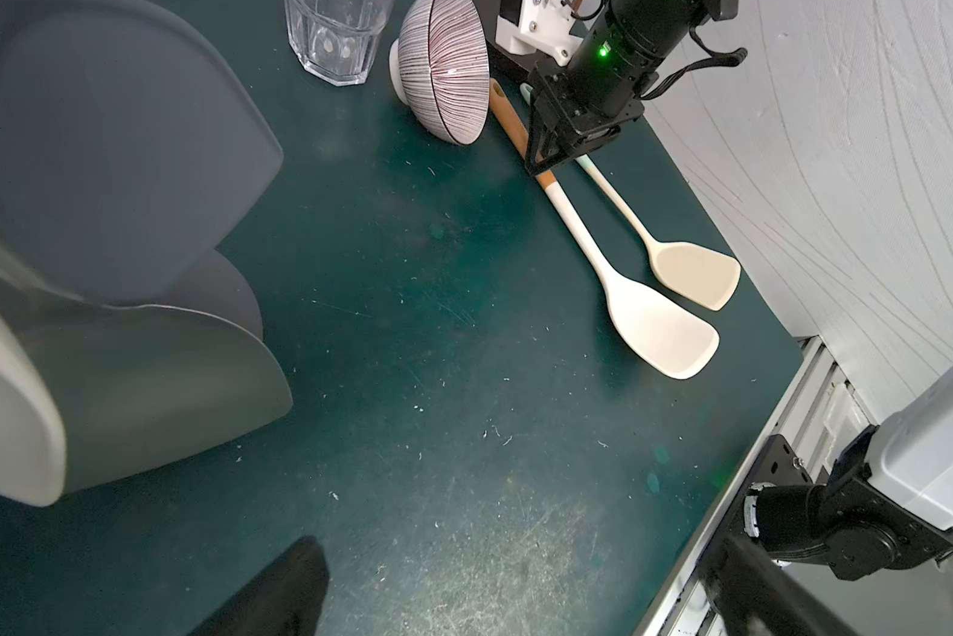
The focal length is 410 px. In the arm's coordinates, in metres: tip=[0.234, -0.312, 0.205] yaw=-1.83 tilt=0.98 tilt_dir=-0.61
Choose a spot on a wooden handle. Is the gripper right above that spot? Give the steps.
Wooden handle: at (509, 118)
Spot straight below the gripper: (379, 542)
Gap right in the image: about 0.072 m
Gap up in the image: about 0.354 m
Image right, in the arm's axes = (cos(yaw), sin(yaw)) = (cos(-1.83), sin(-1.83)) = (-0.256, -0.967)
Image up, in the arm's axes = (-sin(yaw), cos(yaw)) = (0.967, -0.256)
Move = gap right * image right + gap up * image up = 0.072 * (-0.256, -0.967) + 0.354 * (0.967, -0.256) = (0.324, -0.160) m
Target = tip + move = (0.234, -0.312) + (0.324, -0.160) = (0.558, -0.472) m
Length of the move = sqrt(0.324^2 + (-0.160)^2) = 0.361 m
Lined up (within 0.02 m)? 0.361 >= 0.02, so no
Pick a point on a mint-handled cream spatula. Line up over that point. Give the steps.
Mint-handled cream spatula: at (695, 274)
Spot straight below the gripper: (379, 542)
Gap right in the image: about 0.288 m
Gap up in the image: about 0.240 m
Image right, in the arm's axes = (cos(yaw), sin(yaw)) = (cos(-1.83), sin(-1.83)) = (-0.256, -0.967)
Image up, in the arm's axes = (-sin(yaw), cos(yaw)) = (0.967, -0.256)
Move = gap right * image right + gap up * image up = 0.288 * (-0.256, -0.967) + 0.240 * (0.967, -0.256) = (0.158, -0.340) m
Target = tip + move = (0.234, -0.312) + (0.158, -0.340) = (0.392, -0.652) m
Length of the move = sqrt(0.158^2 + (-0.340)^2) = 0.375 m
Already lined up (within 0.02 m)? 0.375 >= 0.02, so no
